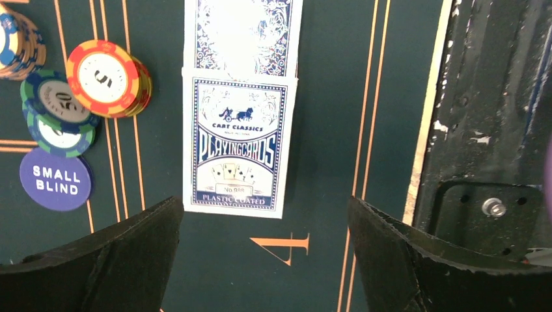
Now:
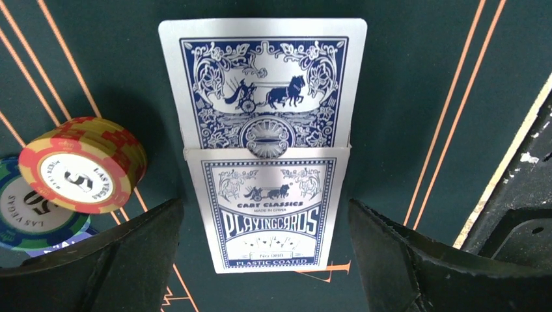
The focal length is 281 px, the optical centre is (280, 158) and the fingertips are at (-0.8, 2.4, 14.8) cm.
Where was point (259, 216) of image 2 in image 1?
[227, 139]
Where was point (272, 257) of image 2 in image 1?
[234, 192]
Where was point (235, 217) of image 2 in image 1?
[209, 138]
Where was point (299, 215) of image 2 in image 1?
[260, 142]
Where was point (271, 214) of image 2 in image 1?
[238, 138]
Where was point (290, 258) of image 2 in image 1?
[250, 196]
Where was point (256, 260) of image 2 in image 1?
[220, 194]
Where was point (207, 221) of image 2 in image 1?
[186, 139]
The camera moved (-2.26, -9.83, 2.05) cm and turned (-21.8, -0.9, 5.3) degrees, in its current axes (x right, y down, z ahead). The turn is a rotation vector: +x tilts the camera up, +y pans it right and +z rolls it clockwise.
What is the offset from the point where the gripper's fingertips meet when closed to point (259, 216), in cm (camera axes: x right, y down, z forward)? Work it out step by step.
Match in image 1: (227, 139)
Lens distortion: small
Corrected for the turn = (227, 139) rotated by (21.8, 0.9, -5.3) degrees = (219, 29)
Shift in y = 29 - 216 = -187 px
Pixels from centre = 29 - 158 = -129 px
Depth = (focal length * move down - pixels from centre * move ahead) / shift = (281 * (-9.83) - (-129) * 2.05) / (-187) = (-2762.23 - (-264.45)) / (-187) = -2497.78 / (-187) = 13.4 cm
Right of the camera = (x - centre x) * depth / focal length = (259 - 280) * 13.4 / 281 = -1.0 cm
Down from the camera = (y - centre y) * depth / focal length = (216 - 158) * 13.4 / 281 = 2.8 cm
From the fingertips = (right, down, depth) - fingertips = (-1.0, 2.8, 13.4) - (-0.8, 2.4, 14.8) = (-0.2, 0.4, -1.4) cm
Would the fingertips close on that exact spot? yes
